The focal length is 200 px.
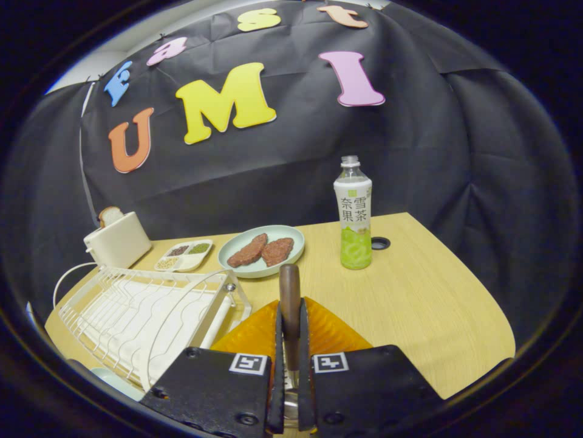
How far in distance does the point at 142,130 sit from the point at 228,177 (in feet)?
1.606

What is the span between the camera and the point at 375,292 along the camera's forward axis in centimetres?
27.2

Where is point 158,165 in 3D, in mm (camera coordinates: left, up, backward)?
(514, 242, -598)

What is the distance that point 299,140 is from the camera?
547 mm

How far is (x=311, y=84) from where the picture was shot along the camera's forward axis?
0.465 meters

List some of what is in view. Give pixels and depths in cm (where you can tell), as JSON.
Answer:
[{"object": "divided snack tray", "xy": [184, 255], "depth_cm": 46.0}, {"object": "white toaster", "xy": [117, 243]}, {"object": "pale green plate", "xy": [262, 250], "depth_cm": 42.6}, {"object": "spoon", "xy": [289, 295], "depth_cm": 12.2}, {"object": "white wire dish rack", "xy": [141, 310]}, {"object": "green tea bottle", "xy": [354, 213], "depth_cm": 29.5}]

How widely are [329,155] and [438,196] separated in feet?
1.432

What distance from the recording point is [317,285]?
321mm

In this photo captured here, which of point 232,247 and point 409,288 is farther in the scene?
point 232,247

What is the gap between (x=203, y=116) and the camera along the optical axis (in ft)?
1.742

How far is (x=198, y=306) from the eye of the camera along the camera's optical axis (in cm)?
27.7

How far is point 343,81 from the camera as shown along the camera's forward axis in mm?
446

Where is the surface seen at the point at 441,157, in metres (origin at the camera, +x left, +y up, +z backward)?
(-0.526, 0.254, -0.501)

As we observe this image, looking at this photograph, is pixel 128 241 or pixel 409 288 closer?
pixel 409 288

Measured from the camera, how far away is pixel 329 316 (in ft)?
0.368

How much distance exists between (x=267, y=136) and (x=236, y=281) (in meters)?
0.491

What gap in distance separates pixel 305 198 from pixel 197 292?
0.445m

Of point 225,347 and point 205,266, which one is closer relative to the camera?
point 225,347
